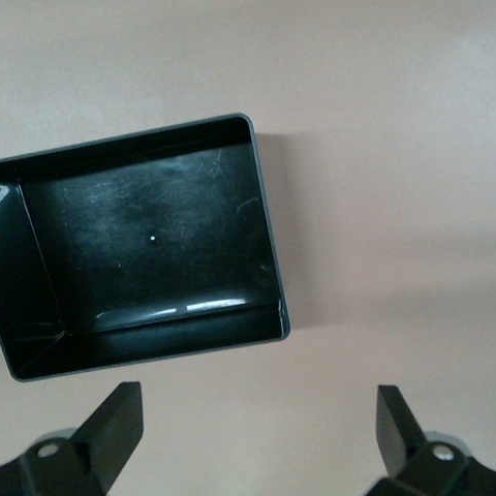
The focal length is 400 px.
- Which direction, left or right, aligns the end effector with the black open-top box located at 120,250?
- I'd say left.
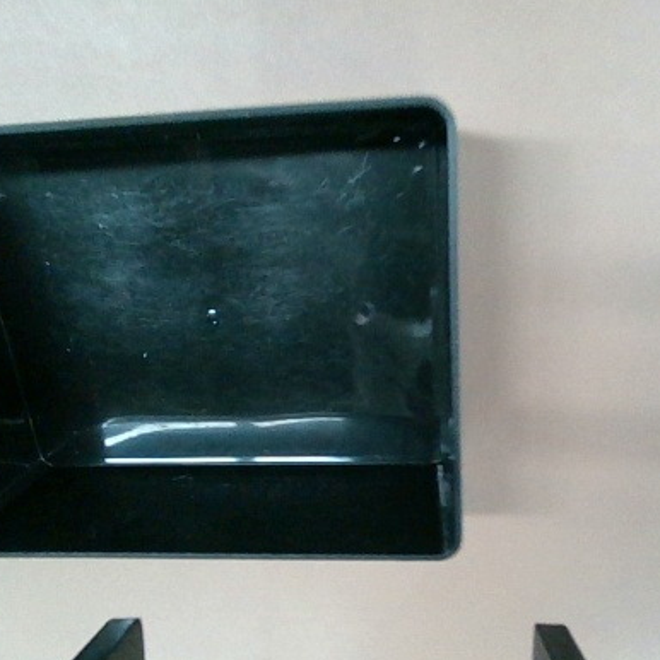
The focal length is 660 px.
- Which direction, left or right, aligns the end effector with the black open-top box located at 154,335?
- I'd say left.
